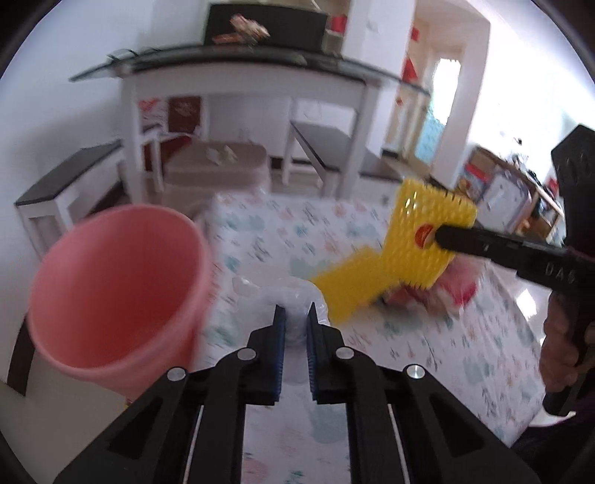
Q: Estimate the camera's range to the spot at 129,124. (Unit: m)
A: It's about 0.380 meters away.
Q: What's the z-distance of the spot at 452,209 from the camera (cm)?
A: It's 12.9 centimeters away.
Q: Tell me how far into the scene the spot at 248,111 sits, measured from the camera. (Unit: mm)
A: Roughly 1409 millimeters from the viewpoint.
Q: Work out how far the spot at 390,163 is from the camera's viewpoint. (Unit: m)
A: About 2.727 meters.
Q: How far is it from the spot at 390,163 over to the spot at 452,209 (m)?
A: Looks like 3.078 meters.
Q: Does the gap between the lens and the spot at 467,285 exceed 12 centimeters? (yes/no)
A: Yes
